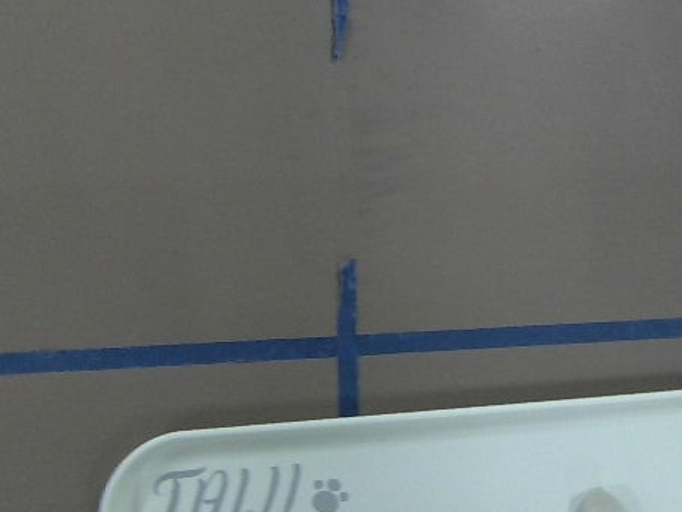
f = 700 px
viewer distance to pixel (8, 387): 12.8 in
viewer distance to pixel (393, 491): 12.6 in
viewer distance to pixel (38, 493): 12.5 in
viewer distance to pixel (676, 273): 13.7 in
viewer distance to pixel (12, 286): 13.0 in
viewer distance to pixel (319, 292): 13.3 in
